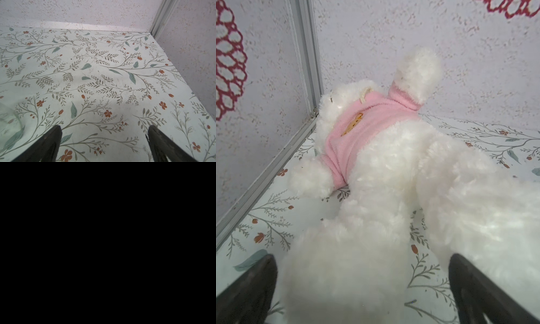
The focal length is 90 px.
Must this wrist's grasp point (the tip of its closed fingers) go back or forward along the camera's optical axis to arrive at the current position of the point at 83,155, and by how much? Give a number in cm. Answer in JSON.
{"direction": "forward", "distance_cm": 4.9}

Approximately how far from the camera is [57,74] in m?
0.228

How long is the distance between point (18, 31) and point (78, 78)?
1.031 ft

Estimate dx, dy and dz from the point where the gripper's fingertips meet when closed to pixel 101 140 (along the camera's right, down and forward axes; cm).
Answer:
(-0.8, 4.8, 6.3)

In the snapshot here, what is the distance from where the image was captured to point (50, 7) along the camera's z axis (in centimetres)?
34.8

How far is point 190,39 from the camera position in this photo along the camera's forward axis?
0.985 feet

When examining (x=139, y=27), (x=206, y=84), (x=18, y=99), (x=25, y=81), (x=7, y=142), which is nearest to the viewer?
(x=7, y=142)

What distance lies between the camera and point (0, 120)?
154mm

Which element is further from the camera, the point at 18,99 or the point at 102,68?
the point at 102,68

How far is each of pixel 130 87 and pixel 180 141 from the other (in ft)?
0.430

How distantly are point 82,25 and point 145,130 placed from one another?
0.439 metres

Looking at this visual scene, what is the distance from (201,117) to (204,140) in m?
0.044

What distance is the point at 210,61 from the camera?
0.834ft

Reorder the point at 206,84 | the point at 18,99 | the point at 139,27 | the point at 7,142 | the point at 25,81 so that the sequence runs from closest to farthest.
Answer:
the point at 7,142
the point at 18,99
the point at 25,81
the point at 206,84
the point at 139,27

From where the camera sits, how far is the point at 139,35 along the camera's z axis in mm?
396

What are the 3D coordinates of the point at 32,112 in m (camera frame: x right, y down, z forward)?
(-0.146, 0.056, 0.170)

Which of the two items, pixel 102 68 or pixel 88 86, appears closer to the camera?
pixel 88 86

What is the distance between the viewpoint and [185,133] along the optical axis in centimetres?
18.4

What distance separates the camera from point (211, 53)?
0.251 m

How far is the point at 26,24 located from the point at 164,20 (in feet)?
1.932

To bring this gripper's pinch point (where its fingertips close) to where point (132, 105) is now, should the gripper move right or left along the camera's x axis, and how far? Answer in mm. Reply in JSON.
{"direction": "right", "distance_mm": 57}

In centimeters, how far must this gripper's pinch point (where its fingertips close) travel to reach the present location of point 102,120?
8.5

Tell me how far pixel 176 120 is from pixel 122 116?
114 mm

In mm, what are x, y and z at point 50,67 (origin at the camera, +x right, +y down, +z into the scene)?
(-156, -34, 237)

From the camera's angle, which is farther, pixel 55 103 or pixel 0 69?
pixel 0 69

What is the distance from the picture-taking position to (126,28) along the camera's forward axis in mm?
442

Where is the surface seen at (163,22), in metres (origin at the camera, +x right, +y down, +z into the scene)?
(0.242, -0.234, 0.397)
